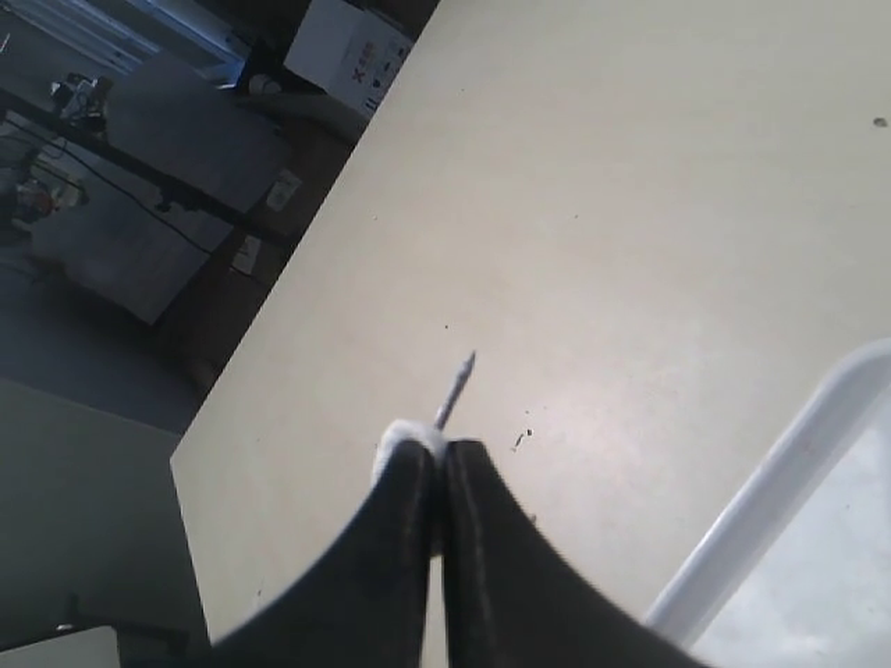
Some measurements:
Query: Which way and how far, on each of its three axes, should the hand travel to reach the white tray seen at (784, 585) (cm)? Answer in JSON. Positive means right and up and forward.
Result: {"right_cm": 12.9, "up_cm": -11.7, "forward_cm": 10.3}
